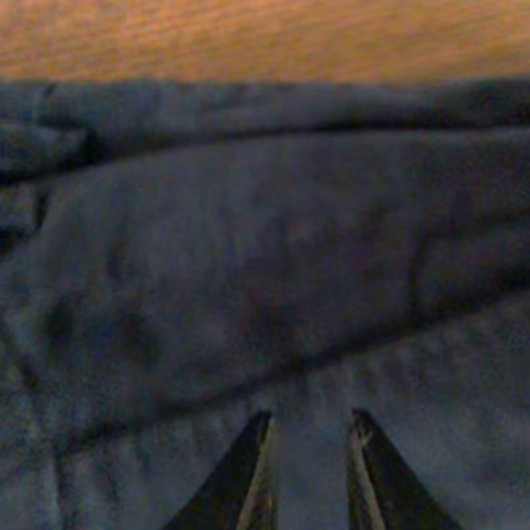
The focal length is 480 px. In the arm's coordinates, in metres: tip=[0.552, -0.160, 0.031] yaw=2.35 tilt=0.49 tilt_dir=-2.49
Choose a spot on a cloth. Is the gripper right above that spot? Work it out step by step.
Cloth: at (470, 258)
Spot straight below the gripper: (304, 393)
Gap right in the picture ~ 0.046 m
Gap up in the picture ~ 0.038 m
Picture right, in the arm's axes = (cos(yaw), sin(yaw)) = (cos(2.35), sin(2.35)) = (-0.703, 0.711)
Picture up, in the arm's axes = (-sin(yaw), cos(yaw)) = (-0.711, -0.703)
Move = gap right * picture right + gap up * picture up = 0.046 * (-0.703, 0.711) + 0.038 * (-0.711, -0.703) = (-0.059, 0.006) m
Target = tip + move = (0.552, -0.160) + (-0.059, 0.006) = (0.493, -0.154) m
Distance to move = sqrt((-0.059)**2 + 0.006**2) = 0.059 m
Lined up (within 0.02 m)? 0.059 >= 0.02, so no
